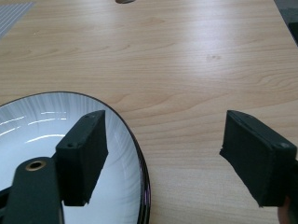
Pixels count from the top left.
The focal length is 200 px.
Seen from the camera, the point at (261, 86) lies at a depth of 21 centimeters.
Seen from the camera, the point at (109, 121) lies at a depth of 16 centimeters.
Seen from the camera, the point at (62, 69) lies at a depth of 28 centimeters.
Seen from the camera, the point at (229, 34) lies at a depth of 27 centimeters.
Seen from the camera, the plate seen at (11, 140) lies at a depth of 18 centimeters.
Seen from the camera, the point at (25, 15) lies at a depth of 42 centimeters.
